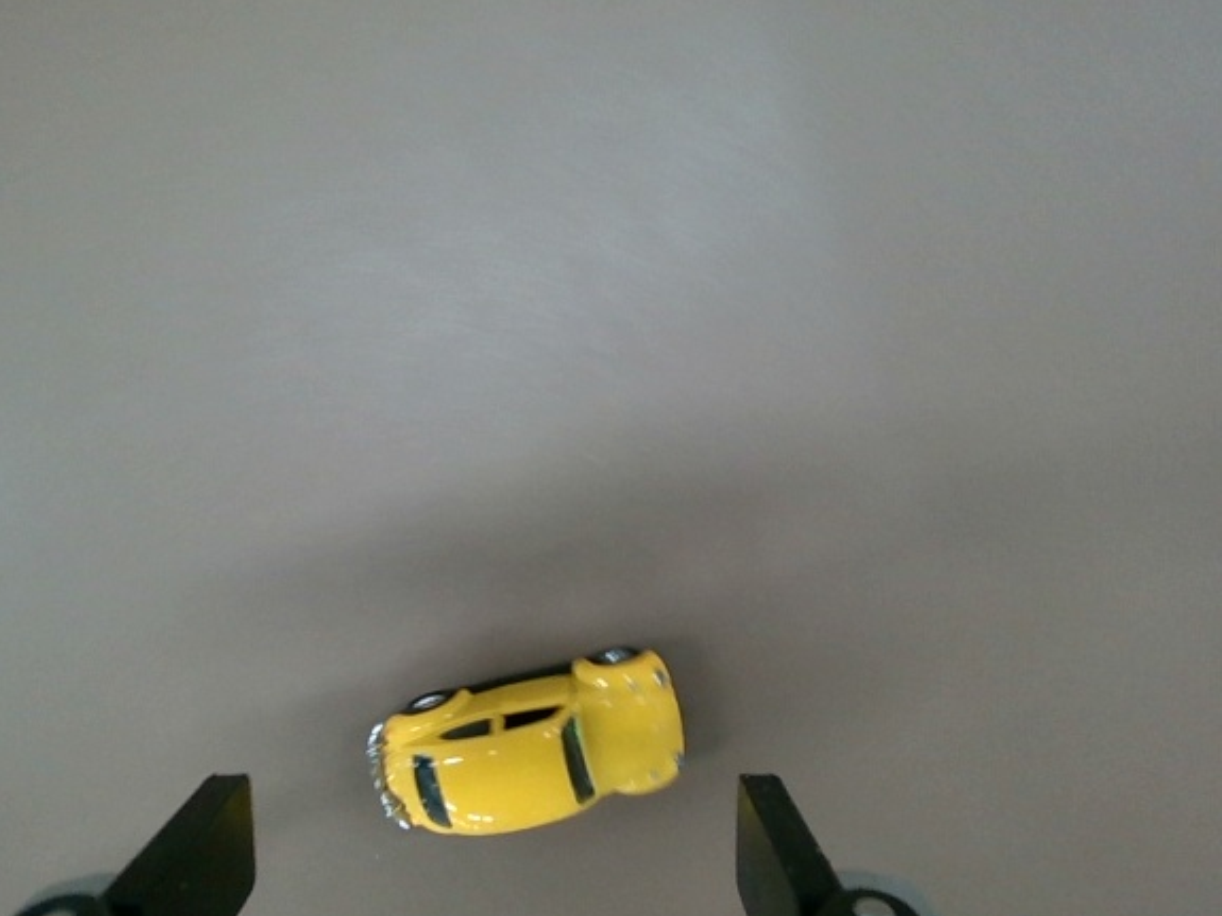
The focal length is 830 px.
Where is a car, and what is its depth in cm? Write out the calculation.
Position in the image: (511, 753)
Edge pixels: (510, 679), (546, 823)
Size in pixels = √((546 − 510)² + (823 − 679)²) = 148 px
Real size ≈ 4.9 cm
Distance from the camera = focal length × real size / size in pixels = 830 × 4.9 / 148 = 27.5 cm
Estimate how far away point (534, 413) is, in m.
0.283
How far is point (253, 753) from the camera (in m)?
0.300
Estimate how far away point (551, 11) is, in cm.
26.5
